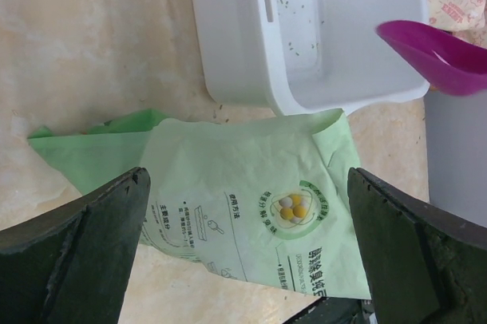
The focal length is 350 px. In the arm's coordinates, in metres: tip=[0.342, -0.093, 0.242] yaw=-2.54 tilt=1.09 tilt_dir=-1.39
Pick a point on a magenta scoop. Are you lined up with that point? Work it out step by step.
Magenta scoop: at (461, 68)
Where the gripper would land if lowered vertically: (99, 166)
Error right in the image ≈ 0.254 m
Error up in the image ≈ 0.091 m
Image right, in the arm's axes = (cos(yaw), sin(yaw)) = (cos(-2.54), sin(-2.54)) = (-0.824, -0.566)
Image up, in the arm's axes = (-sin(yaw), cos(yaw)) = (0.566, -0.824)
Move = error right × image right + error up × image up = 0.254 × (-0.824, -0.566) + 0.091 × (0.566, -0.824) = (-0.158, -0.219) m
New position = tip + move = (0.342, -0.093) + (-0.158, -0.219) = (0.184, -0.312) m
Distance to move = √((-0.158)² + (-0.219)²) = 0.270 m
Lined up (within 0.02 m)? 0.270 ≥ 0.02, so no
